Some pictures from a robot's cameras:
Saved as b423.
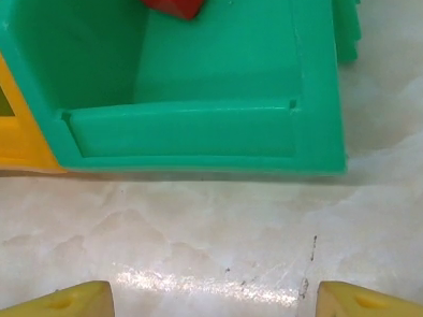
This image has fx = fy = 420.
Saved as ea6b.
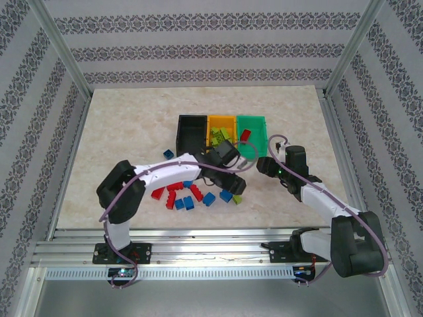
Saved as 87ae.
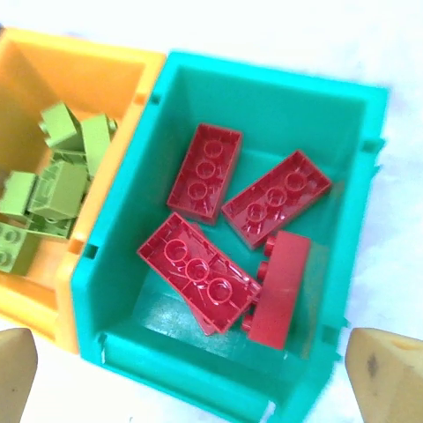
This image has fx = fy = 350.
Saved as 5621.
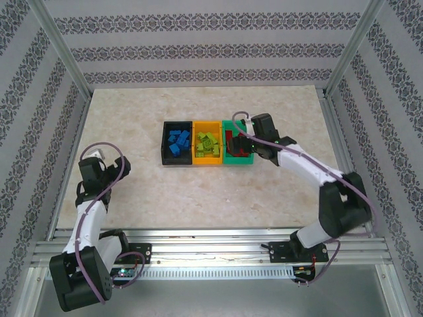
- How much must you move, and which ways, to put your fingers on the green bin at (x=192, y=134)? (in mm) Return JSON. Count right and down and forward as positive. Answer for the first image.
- {"right_mm": -7, "down_mm": -9, "forward_mm": 69}
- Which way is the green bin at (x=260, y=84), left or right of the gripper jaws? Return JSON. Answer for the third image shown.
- {"value": "right"}
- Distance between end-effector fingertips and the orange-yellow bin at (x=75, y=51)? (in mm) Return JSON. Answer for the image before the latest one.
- {"value_mm": 200}
